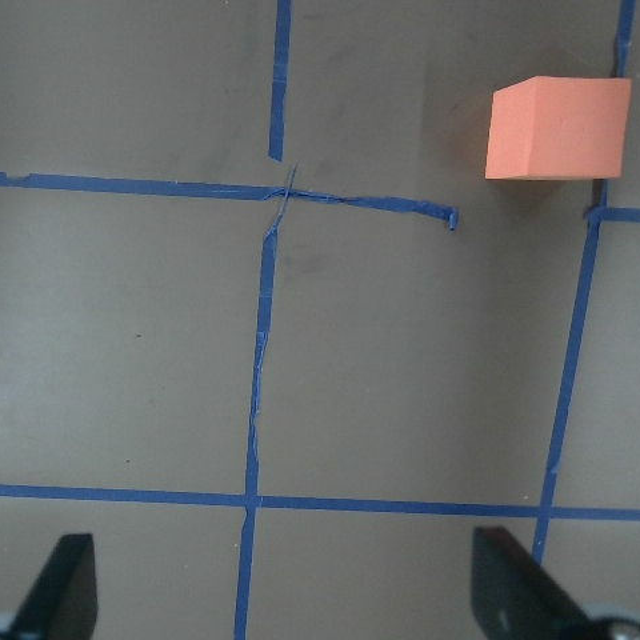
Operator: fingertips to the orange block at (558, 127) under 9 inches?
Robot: No
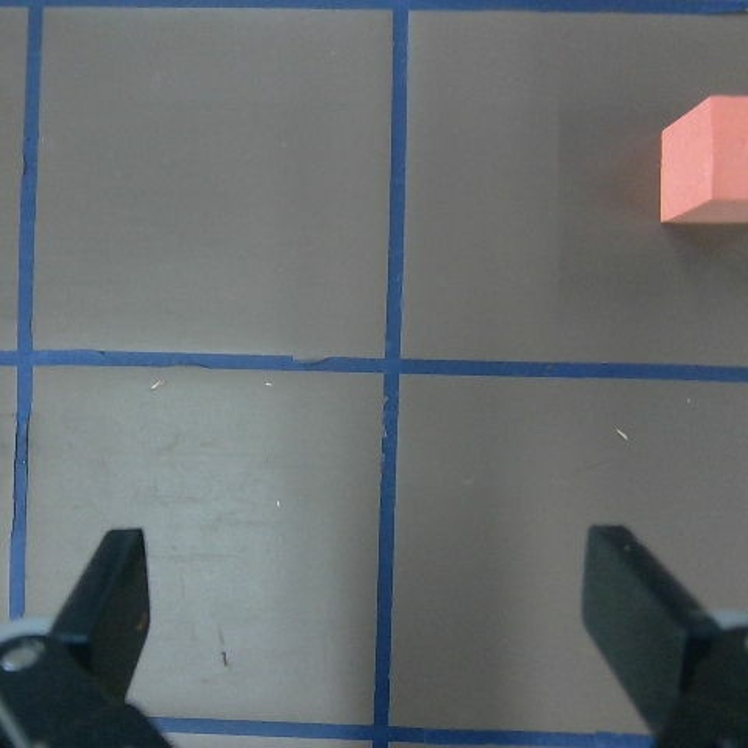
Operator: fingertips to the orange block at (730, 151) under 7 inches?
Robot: No
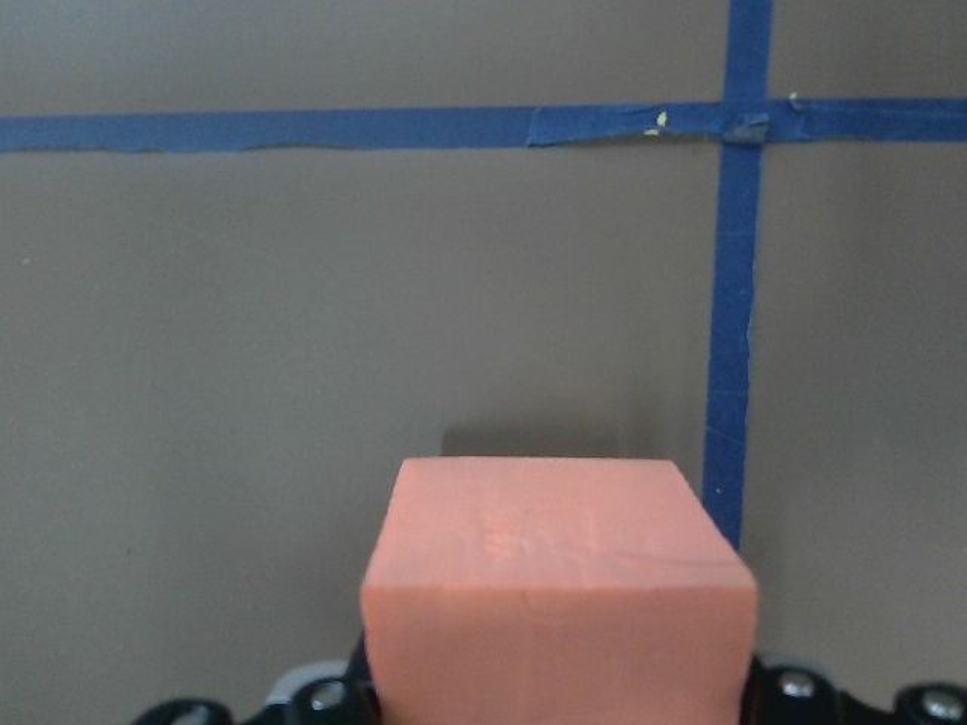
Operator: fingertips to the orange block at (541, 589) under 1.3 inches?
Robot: No
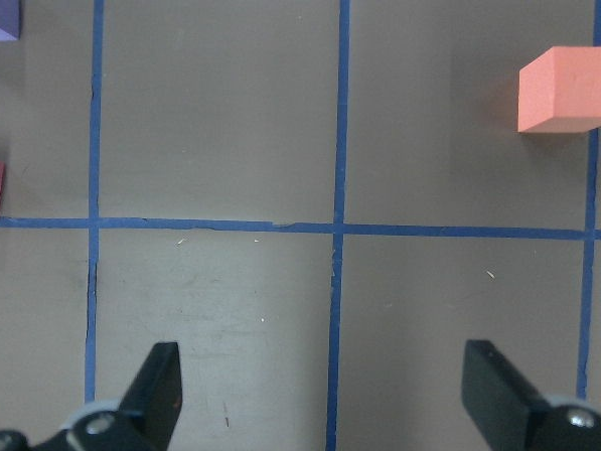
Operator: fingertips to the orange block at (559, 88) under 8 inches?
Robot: No
